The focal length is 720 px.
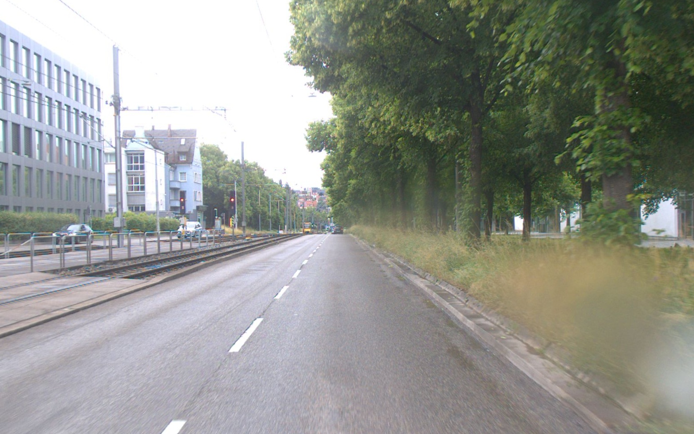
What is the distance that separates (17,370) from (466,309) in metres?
6.69

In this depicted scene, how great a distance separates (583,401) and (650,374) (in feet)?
3.14

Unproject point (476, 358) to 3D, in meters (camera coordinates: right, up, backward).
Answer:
(1.44, -1.49, -7.93)

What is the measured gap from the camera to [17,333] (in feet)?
32.0

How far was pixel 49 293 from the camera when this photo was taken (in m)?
14.2

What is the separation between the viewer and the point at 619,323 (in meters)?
5.79

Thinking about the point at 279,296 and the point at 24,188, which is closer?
the point at 279,296

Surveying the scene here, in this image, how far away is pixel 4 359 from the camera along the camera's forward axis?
795 cm

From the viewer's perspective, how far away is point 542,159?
2557 cm

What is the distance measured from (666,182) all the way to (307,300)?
885 inches

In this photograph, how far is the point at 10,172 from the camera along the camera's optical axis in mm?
62953

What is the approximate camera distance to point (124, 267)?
26226mm

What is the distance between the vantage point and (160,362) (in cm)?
768

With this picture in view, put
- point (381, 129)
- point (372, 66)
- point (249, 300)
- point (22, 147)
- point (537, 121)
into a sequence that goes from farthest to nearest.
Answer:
point (22, 147)
point (381, 129)
point (537, 121)
point (372, 66)
point (249, 300)

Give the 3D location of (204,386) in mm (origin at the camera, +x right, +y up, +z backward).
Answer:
(-1305, -1483, -6589)

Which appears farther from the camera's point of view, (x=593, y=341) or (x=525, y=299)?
(x=525, y=299)

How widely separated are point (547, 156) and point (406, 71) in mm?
8728

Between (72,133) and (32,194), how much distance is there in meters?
12.1

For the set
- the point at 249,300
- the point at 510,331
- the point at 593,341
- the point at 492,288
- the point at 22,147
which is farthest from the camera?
the point at 22,147

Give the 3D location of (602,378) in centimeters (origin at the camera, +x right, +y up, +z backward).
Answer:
(202, -121, -565)

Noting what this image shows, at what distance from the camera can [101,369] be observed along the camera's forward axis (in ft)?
24.0

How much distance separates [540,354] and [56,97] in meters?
74.5

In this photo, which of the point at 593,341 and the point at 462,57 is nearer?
the point at 593,341
